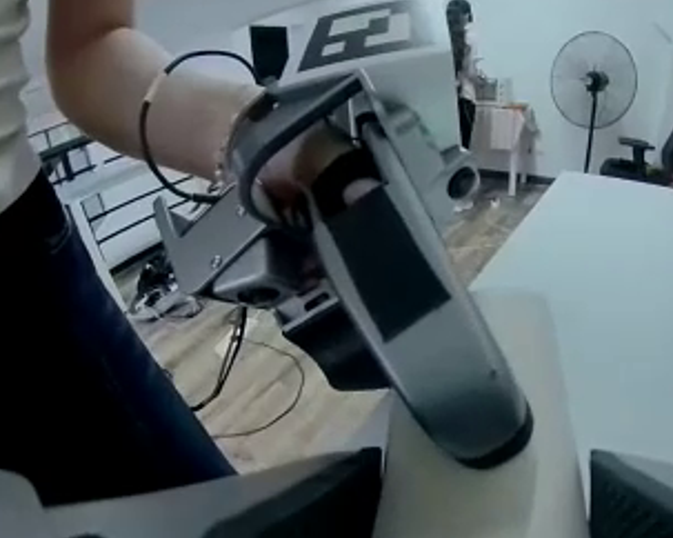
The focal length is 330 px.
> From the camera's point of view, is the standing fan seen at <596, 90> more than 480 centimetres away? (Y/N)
N.
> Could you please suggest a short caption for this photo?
Person handling a grey gripper device indoors
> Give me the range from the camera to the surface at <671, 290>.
About 17.8 centimetres.
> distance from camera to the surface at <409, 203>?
Close to 9.7 centimetres.
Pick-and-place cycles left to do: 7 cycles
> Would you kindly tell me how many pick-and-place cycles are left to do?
There are 7 cycles left to do.
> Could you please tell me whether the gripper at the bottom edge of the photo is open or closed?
The gripper appears to be open, with a gap between its dark fingers.
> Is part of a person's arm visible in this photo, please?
Yes, a person's bare arm can be seen at the upper left.
